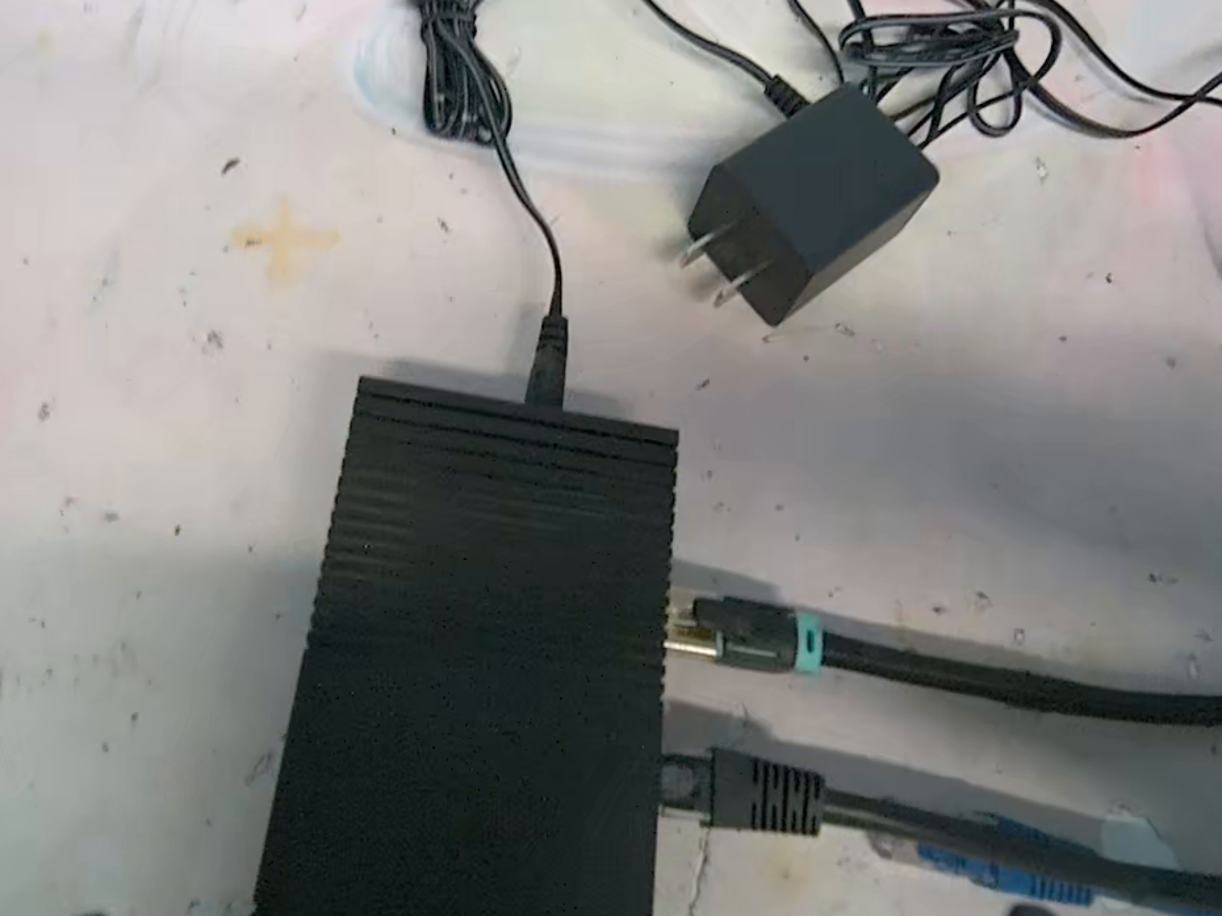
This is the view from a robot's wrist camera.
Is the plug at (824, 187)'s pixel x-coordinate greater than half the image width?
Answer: yes
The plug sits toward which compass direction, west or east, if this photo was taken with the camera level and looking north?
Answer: east
